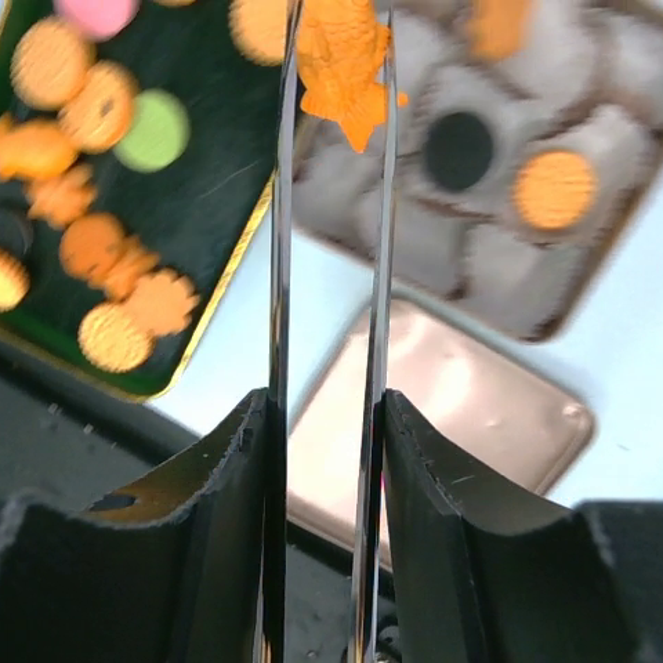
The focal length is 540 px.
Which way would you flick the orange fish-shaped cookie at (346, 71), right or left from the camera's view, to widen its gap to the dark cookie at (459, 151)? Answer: left
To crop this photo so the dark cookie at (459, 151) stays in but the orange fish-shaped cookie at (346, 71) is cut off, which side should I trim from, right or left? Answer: left
